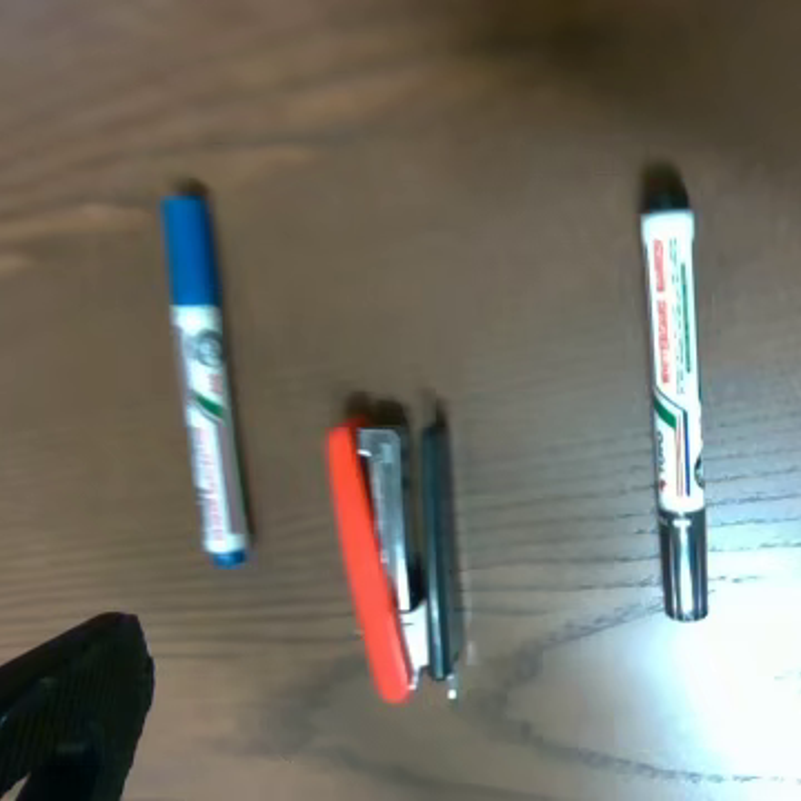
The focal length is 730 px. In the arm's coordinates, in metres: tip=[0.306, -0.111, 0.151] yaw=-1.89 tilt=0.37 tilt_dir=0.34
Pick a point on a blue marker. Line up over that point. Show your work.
Blue marker: at (196, 314)
Where the gripper would land: (583, 429)
Error right in the picture ~ -0.138 m
Error up in the picture ~ 0.035 m
Picture right, in the arm's axes = (cos(yaw), sin(yaw)) = (cos(-1.89), sin(-1.89)) = (-0.314, -0.949)
Picture up, in the arm's axes = (-sin(yaw), cos(yaw)) = (0.949, -0.314)
Move = error right * picture right + error up * picture up = -0.138 * (-0.314, -0.949) + 0.035 * (0.949, -0.314) = (0.077, 0.120) m
Goal = tip + move = (0.306, -0.111) + (0.077, 0.120) = (0.383, 0.009) m
Distance to move = sqrt(0.077**2 + 0.120**2) = 0.143 m
Lined up already (within 0.02 m)? 0.143 >= 0.02, so no
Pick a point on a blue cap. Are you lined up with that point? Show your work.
Blue cap: at (183, 210)
Where the gripper would land: (583, 429)
Error right in the picture ~ -0.142 m
Error up in the picture ~ 0.073 m
Picture right, in the arm's axes = (cos(yaw), sin(yaw)) = (cos(-1.89), sin(-1.89)) = (-0.314, -0.949)
Picture up, in the arm's axes = (-sin(yaw), cos(yaw)) = (0.949, -0.314)
Move = error right * picture right + error up * picture up = -0.142 * (-0.314, -0.949) + 0.073 * (0.949, -0.314) = (0.114, 0.112) m
Goal = tip + move = (0.306, -0.111) + (0.114, 0.112) = (0.420, 0.001) m
Distance to move = sqrt(0.114**2 + 0.112**2) = 0.160 m
Lined up (within 0.02 m)? 0.160 >= 0.02, so no
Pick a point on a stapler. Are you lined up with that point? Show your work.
Stapler: at (399, 568)
Where the gripper would land: (583, 429)
Error right in the picture ~ -0.061 m
Error up in the picture ~ -0.051 m
Picture right, in the arm's axes = (cos(yaw), sin(yaw)) = (cos(-1.89), sin(-1.89)) = (-0.314, -0.949)
Picture up, in the arm's axes = (-sin(yaw), cos(yaw)) = (0.949, -0.314)
Move = error right * picture right + error up * picture up = -0.061 * (-0.314, -0.949) + (-0.051) * (0.949, -0.314) = (-0.029, 0.074) m
Goal = tip + move = (0.306, -0.111) + (-0.029, 0.074) = (0.277, -0.037) m
Distance to move = sqrt((-0.029)**2 + 0.074**2) = 0.079 m
Lined up (within 0.02 m)? 0.079 >= 0.02, so no
